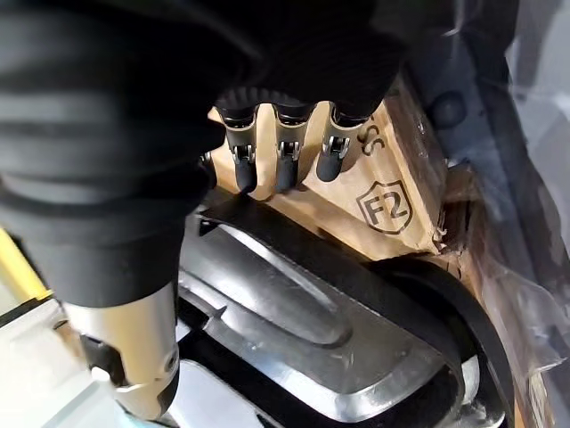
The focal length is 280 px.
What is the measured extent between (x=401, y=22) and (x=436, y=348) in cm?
15.8

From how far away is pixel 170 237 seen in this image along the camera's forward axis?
0.066 meters

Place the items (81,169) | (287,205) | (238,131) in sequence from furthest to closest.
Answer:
(287,205), (238,131), (81,169)

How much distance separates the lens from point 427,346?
16.3 centimetres

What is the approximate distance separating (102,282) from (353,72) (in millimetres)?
79

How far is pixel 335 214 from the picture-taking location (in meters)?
0.196

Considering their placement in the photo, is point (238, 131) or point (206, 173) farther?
point (238, 131)

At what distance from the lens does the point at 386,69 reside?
0.247 ft

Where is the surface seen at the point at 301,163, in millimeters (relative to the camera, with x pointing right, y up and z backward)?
(20, 42, -184)

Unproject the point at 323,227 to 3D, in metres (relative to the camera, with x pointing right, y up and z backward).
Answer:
(0.038, 0.000, -0.203)

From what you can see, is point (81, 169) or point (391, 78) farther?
point (391, 78)

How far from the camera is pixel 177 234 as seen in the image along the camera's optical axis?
6.7 centimetres

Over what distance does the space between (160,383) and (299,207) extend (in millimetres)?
138

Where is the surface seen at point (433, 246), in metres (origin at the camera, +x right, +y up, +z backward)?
(0.106, -0.012, -0.185)

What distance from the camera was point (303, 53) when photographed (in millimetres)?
64

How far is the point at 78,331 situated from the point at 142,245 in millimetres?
34

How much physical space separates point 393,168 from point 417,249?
59 millimetres

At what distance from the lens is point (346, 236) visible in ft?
0.657

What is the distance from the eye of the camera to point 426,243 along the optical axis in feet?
0.606

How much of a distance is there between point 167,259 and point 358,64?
68mm

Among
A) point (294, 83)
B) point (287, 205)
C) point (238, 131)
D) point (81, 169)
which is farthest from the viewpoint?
point (287, 205)

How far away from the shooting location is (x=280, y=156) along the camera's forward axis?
0.158m

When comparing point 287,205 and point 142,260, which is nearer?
point 142,260
